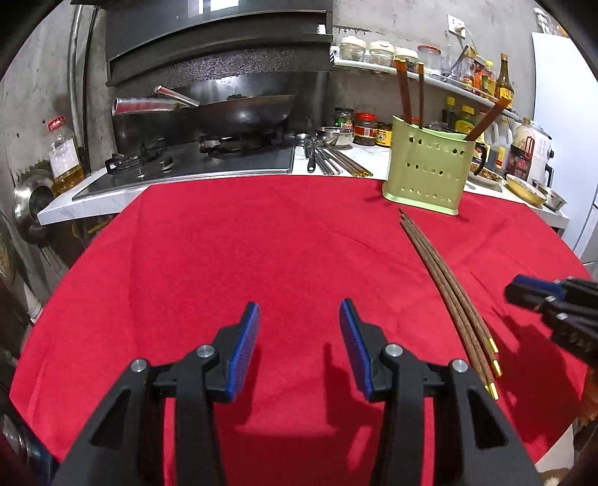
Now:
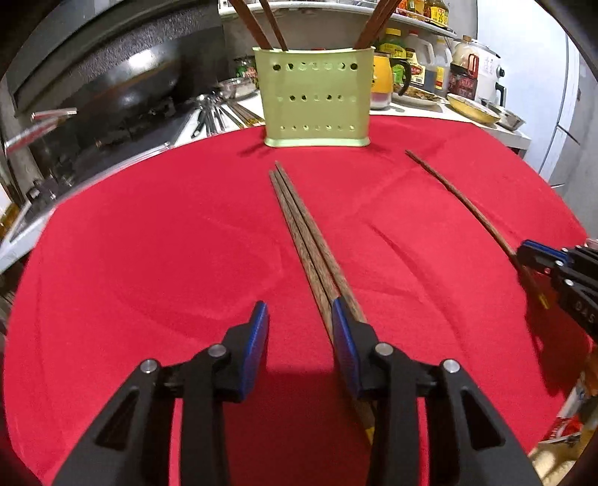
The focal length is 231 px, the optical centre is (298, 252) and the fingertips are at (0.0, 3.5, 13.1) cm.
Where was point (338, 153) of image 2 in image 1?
[438, 217]
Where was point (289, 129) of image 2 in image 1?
[407, 190]
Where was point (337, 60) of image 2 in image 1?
[452, 146]
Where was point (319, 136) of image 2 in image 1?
[426, 201]
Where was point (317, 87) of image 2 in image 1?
[434, 163]
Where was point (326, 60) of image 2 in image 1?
[445, 144]
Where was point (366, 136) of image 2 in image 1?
[457, 208]
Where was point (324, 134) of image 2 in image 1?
[430, 200]
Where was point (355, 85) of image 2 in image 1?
[460, 167]
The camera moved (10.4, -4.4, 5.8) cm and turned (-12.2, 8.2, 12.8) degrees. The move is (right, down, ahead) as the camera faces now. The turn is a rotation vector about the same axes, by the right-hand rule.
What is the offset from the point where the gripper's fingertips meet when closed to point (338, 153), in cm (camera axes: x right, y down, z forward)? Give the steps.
Match in image 1: (438, 217)
Lens distortion: too large to triangulate
Depth by eye: about 25.7 cm
Right of the camera: about 4.8 cm
Down from the camera: about -11.8 cm
Offset = (right, down, depth) - fingertips = (4.8, -11.8, 25.7) - (0.0, 3.5, 13.1) = (4.8, -15.3, 12.6) cm
Would closing now pinch that exact spot? no
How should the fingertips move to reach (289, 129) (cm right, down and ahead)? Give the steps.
Match in image 1: (407, 190)
Lens distortion: too large to triangulate
Depth by eye: about 26.0 cm
Right of the camera: about -1.2 cm
Down from the camera: about -15.3 cm
Offset = (right, down, depth) - fingertips = (-1.2, -15.3, 26.0) - (0.0, 3.5, 13.1) = (-1.2, -18.8, 12.9) cm
Would closing now pinch that exact spot? no
